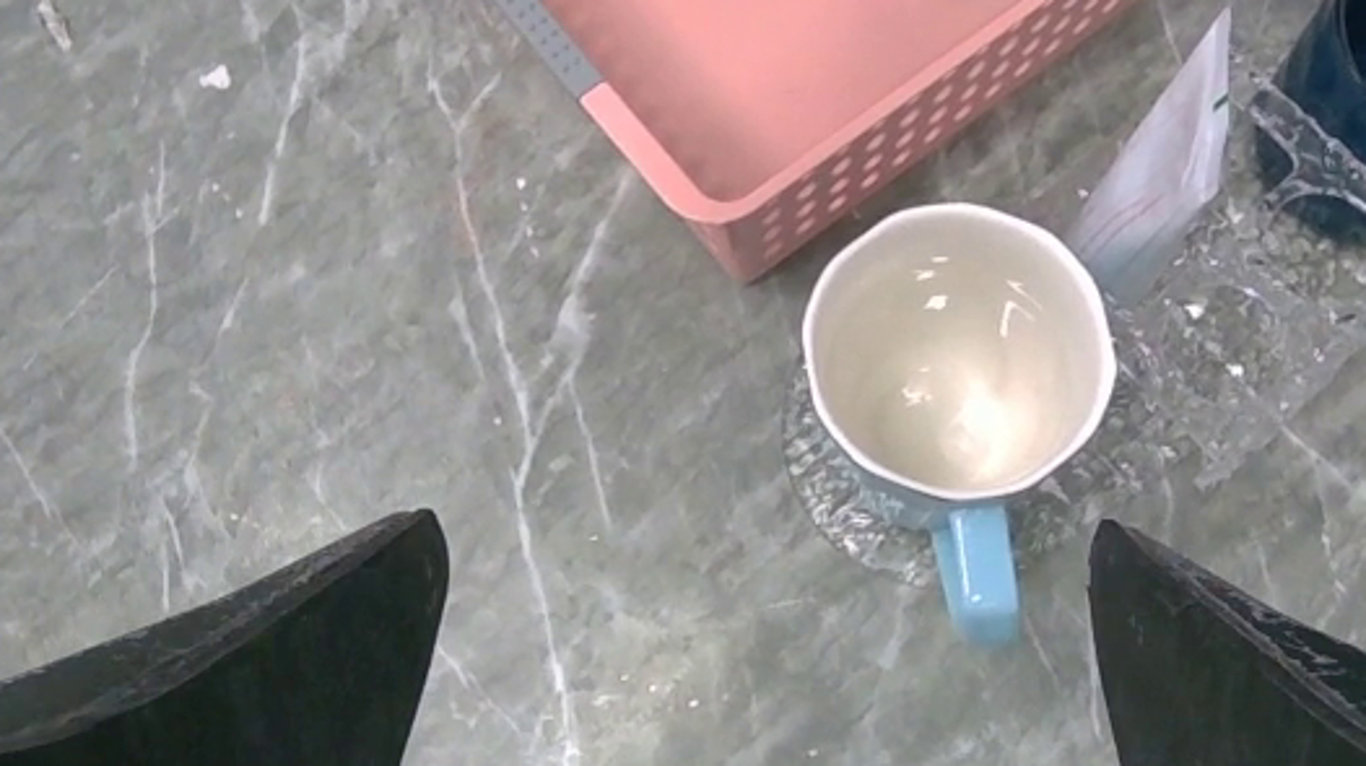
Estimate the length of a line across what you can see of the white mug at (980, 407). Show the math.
Actual span ≈ 7.8 cm
Edge pixels: (865, 484), (1108, 324)
Span in the image = sqrt((1108 - 865)^2 + (484 - 324)^2) = 291 px
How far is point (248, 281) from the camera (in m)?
0.430
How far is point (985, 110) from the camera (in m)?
0.442
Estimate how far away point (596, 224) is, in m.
0.434
